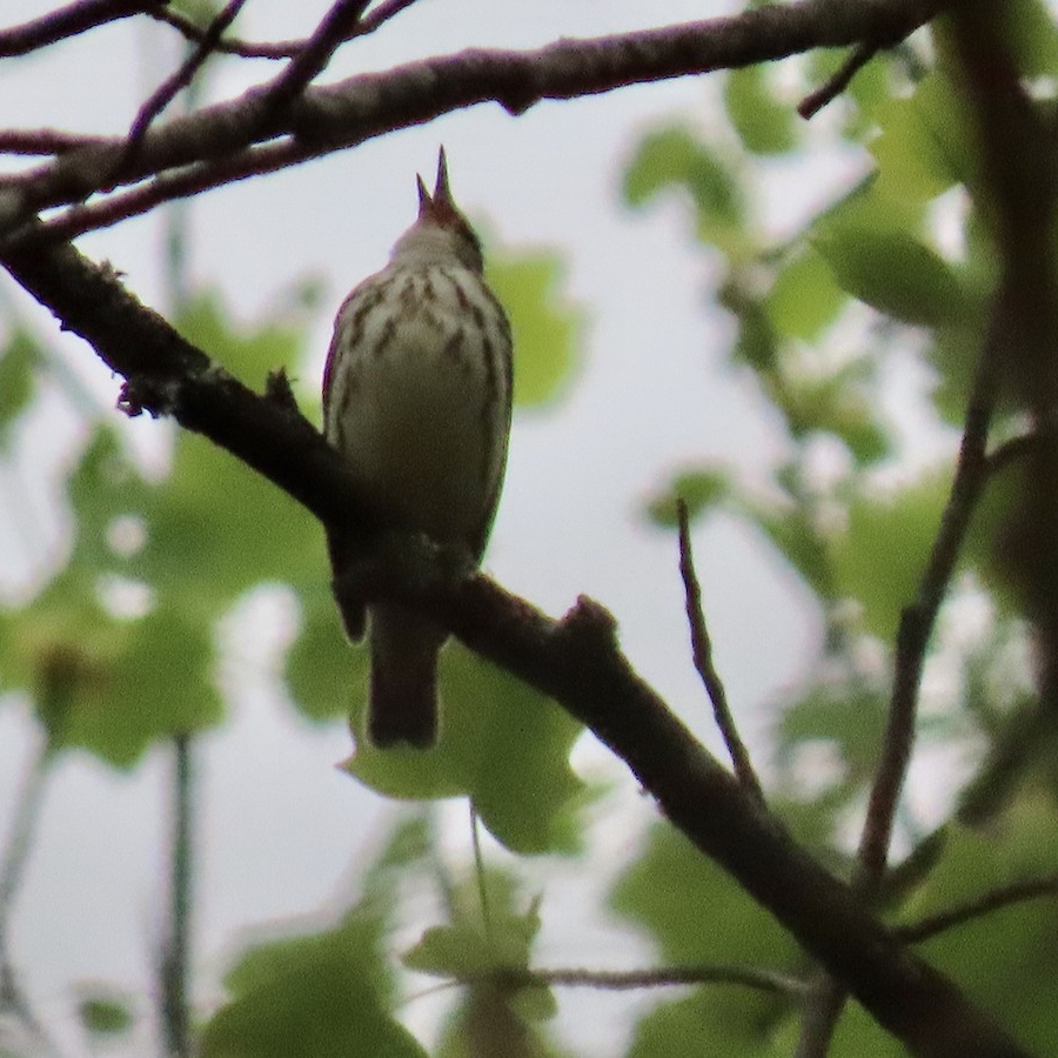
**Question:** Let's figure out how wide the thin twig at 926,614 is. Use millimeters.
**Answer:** Roughly 7 mm.

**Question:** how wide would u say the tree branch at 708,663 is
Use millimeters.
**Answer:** Roughly 4 mm.

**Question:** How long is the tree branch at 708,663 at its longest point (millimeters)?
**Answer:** Roughly 71 mm.

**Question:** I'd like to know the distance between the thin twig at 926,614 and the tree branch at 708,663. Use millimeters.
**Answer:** Roughly 52 mm.

